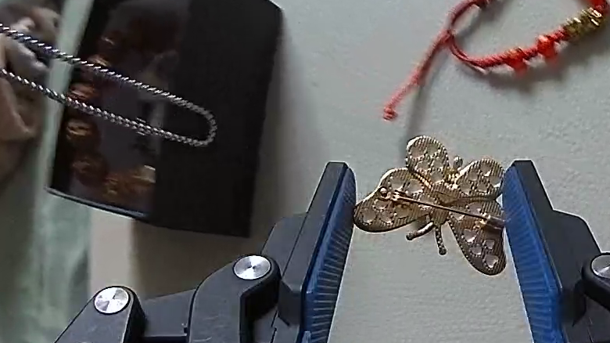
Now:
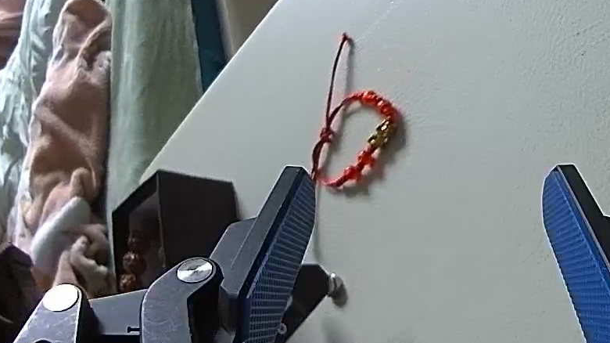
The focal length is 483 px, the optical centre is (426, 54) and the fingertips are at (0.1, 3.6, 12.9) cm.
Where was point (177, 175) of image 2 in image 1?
out of view
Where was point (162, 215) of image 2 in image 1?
[186, 17]
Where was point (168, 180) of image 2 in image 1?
out of view
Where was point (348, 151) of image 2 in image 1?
[513, 27]
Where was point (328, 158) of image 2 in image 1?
[474, 26]
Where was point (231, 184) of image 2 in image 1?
[279, 10]
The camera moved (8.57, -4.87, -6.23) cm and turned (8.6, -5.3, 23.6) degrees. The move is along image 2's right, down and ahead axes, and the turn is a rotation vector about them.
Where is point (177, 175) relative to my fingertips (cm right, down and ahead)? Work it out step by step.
Same point in image 1: out of view, so can't triangulate
Depth ≈ 27.8 cm
Right of the camera ≈ -16.2 cm
Down from the camera ≈ 7.8 cm
Offset = (right, down, depth) − fingertips = (-16.2, 7.8, 27.8) − (0.1, 3.6, 12.9) = (-16.3, 4.2, 14.9) cm
Would closing now pinch that exact spot? no
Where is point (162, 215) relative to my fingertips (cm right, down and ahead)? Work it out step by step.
Same point in image 1: (186, 17)
Lens distortion: too large to triangulate
Depth ≈ 25.4 cm
Right of the camera ≈ -16.3 cm
Down from the camera ≈ 9.9 cm
Offset = (right, down, depth) − fingertips = (-16.3, 9.9, 25.4) − (0.1, 3.6, 12.9) = (-16.4, 6.3, 12.5) cm
Would closing now pinch that exact spot? no
